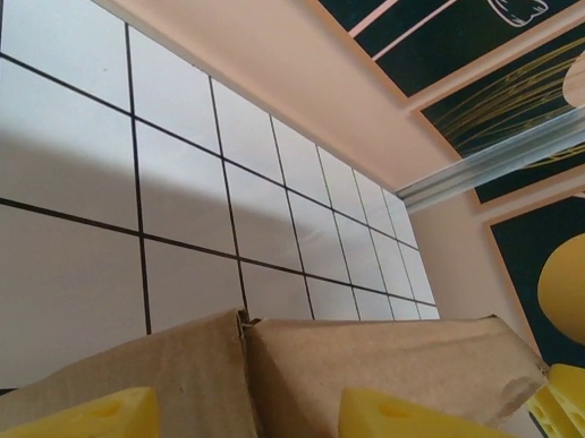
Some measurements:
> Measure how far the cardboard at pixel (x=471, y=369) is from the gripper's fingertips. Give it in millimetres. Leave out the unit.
146
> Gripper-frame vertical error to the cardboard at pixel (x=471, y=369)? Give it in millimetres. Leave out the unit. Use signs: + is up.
-64
